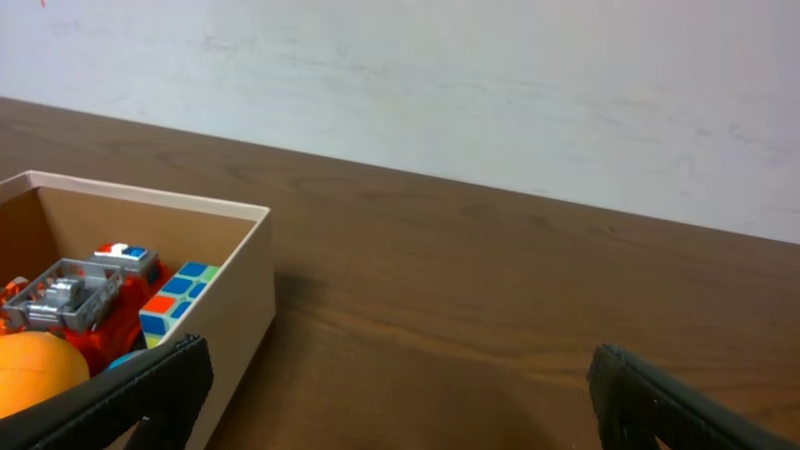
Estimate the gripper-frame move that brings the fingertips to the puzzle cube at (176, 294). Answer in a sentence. It's 5.7 in left, 3.2 in down and 5.8 in forward.
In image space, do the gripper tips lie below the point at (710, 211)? Yes.
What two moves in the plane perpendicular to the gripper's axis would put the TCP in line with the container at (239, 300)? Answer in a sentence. In the end effector's frame, pointing the fingers straight at the container at (239, 300) calls for a shift of 4.0 in left and 3.2 in down.
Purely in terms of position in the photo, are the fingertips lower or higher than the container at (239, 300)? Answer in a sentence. The fingertips are lower in the photo.
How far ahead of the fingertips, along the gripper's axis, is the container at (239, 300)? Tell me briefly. About 5.6 in, forward only.
